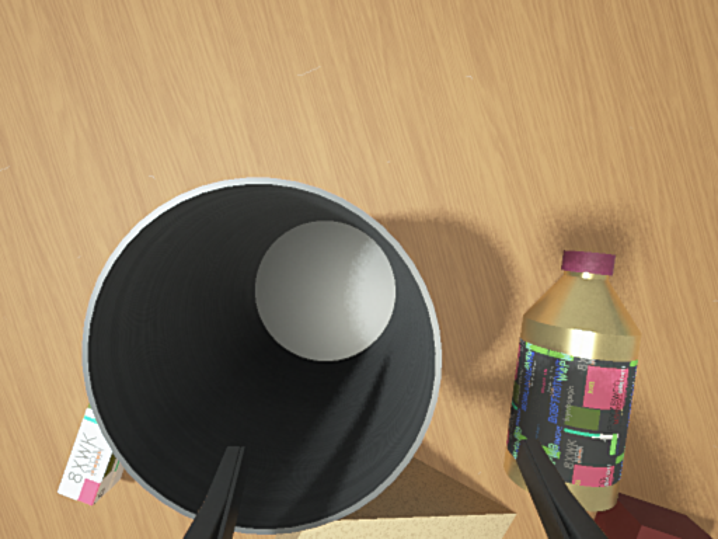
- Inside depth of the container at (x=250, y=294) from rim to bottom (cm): 18.5
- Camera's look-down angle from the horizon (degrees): 86
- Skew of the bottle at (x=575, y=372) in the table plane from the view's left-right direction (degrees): 84
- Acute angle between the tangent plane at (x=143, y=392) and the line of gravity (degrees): 0
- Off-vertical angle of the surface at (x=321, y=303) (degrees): 90
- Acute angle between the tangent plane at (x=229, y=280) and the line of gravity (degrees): 1
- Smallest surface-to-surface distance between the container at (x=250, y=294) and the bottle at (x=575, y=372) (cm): 8.2
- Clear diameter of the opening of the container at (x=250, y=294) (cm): 10.6
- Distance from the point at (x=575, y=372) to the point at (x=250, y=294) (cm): 21.3
